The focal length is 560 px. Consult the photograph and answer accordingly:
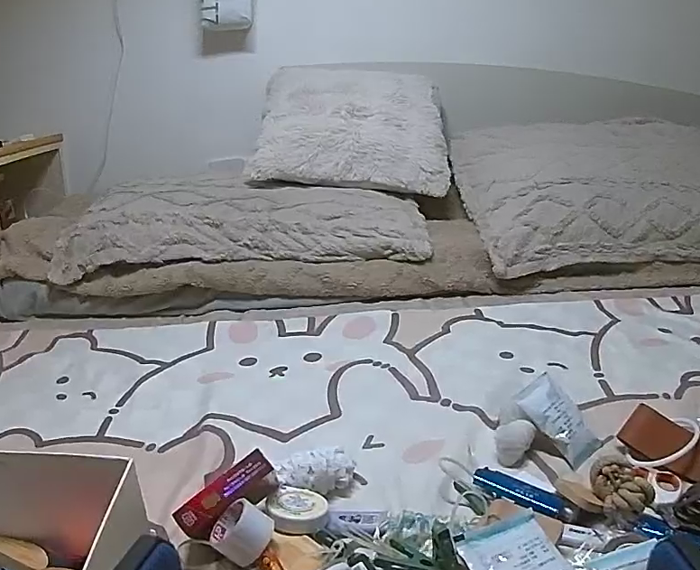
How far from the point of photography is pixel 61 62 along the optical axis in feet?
3.909

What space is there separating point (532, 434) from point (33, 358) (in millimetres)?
713

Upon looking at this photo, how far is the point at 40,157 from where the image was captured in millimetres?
1240

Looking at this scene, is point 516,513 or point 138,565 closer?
point 138,565

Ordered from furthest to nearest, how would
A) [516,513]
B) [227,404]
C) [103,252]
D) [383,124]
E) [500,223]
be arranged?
[383,124], [500,223], [103,252], [227,404], [516,513]

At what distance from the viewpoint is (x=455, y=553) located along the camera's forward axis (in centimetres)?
36.3

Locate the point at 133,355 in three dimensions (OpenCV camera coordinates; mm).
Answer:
(-317, 92, 760)

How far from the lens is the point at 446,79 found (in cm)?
126.0

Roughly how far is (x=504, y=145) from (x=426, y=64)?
0.297 m

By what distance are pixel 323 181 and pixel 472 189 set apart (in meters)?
0.299

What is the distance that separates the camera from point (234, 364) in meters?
0.725

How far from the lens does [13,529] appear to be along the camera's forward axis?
1.194 ft

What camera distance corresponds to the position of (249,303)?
0.903 meters

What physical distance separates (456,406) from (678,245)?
657 mm

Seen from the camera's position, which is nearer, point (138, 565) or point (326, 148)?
point (138, 565)

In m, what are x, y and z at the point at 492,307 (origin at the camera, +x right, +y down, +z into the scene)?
(0.222, 0.033, 0.852)

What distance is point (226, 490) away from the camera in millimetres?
398

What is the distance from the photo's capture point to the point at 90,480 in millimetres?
356

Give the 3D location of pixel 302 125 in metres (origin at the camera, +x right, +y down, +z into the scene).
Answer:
(-0.096, -0.315, 1.059)

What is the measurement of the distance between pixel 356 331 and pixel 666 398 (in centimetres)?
43.0

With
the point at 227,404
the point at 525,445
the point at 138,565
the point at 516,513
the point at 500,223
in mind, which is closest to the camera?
the point at 138,565

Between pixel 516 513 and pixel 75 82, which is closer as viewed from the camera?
pixel 516 513

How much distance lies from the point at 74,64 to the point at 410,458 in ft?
4.129
